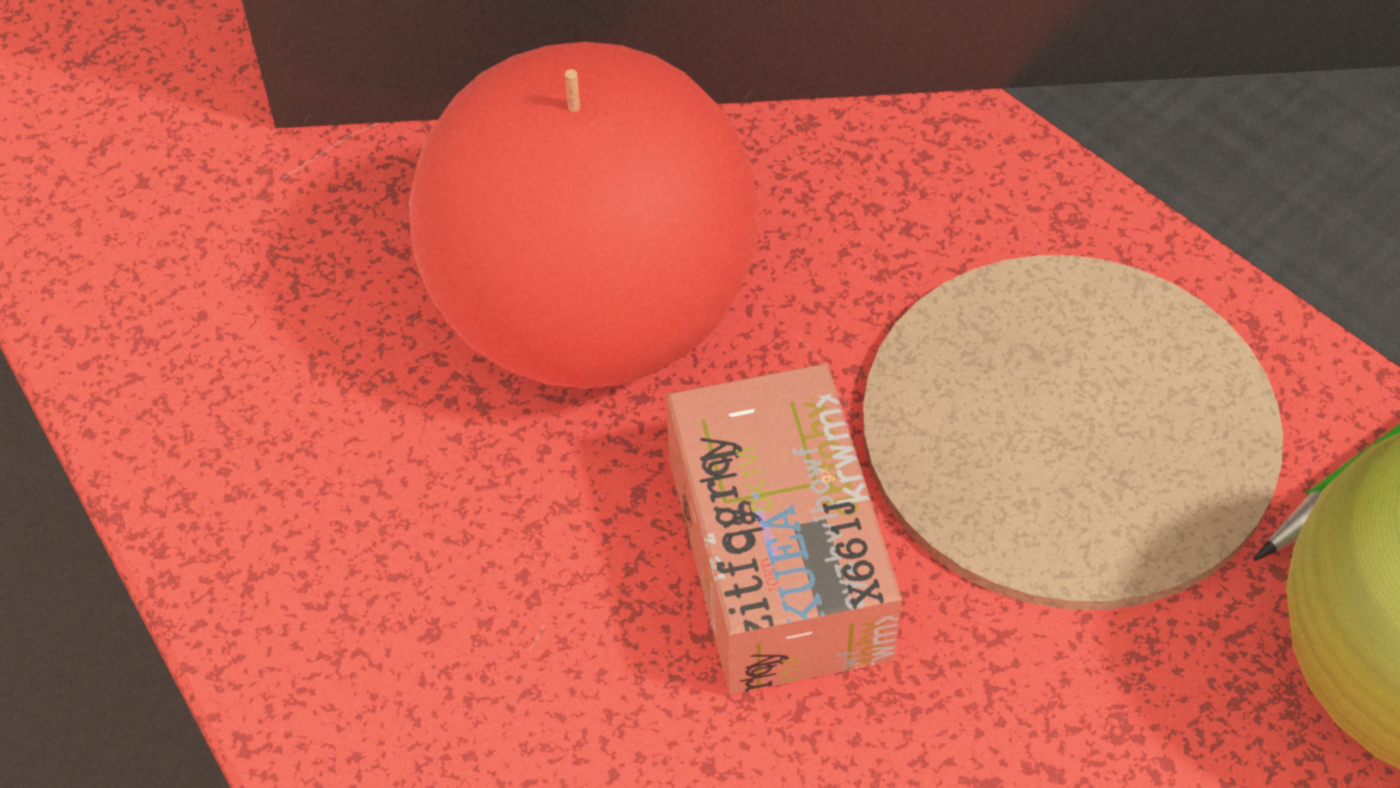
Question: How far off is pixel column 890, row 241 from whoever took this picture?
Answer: 525 mm

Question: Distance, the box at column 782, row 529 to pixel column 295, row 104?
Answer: 182 mm

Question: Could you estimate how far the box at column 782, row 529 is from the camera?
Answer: 446 mm

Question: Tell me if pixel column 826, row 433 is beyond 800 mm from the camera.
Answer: no

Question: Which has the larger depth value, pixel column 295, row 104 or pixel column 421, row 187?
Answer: pixel column 295, row 104

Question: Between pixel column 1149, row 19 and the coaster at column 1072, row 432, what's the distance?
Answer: 115 mm

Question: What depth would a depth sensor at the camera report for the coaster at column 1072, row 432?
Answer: 488 mm

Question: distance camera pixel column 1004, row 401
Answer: 493 mm

